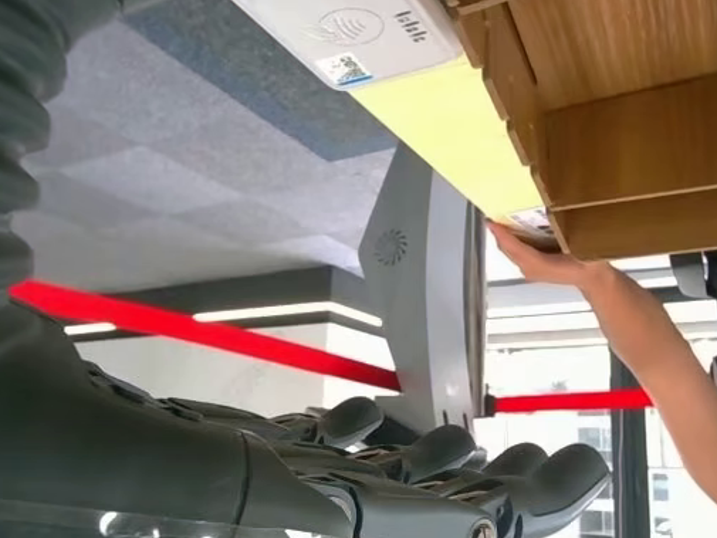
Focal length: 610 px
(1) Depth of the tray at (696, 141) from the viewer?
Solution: About 0.229 m.
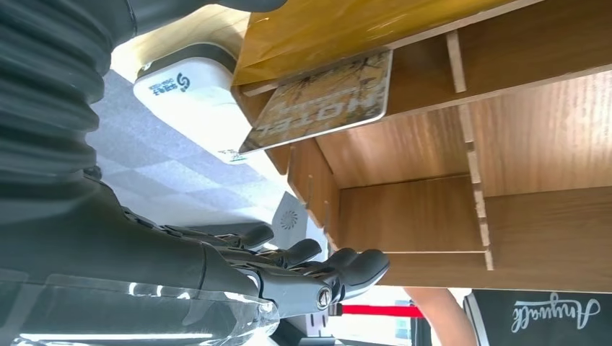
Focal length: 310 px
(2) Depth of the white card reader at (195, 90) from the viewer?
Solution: About 0.204 m.
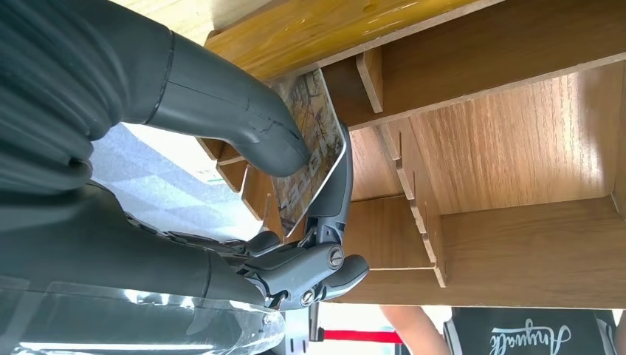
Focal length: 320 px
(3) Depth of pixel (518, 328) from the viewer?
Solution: About 0.757 m.
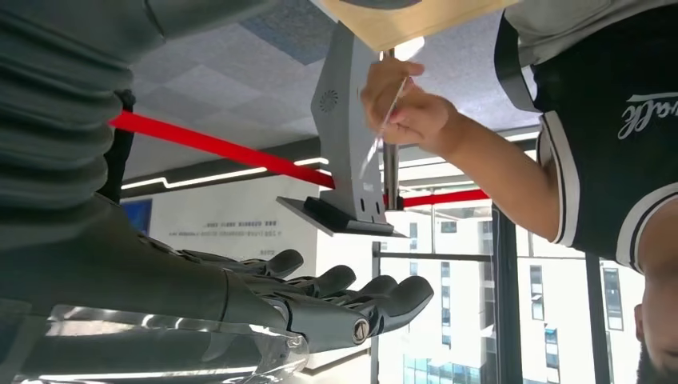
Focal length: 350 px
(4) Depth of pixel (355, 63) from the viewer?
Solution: About 1.356 m.
